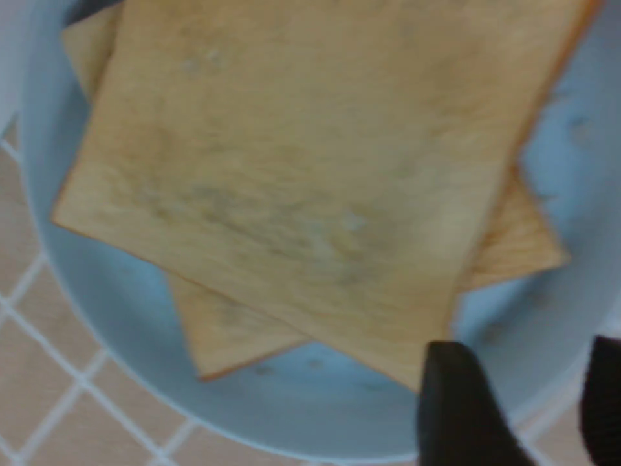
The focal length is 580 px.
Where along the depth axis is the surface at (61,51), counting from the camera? 7.2 inches.
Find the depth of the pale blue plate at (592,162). 6.7 inches.
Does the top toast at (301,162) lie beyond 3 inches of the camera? Yep.
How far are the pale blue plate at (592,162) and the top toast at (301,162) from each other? 3.3 inches.
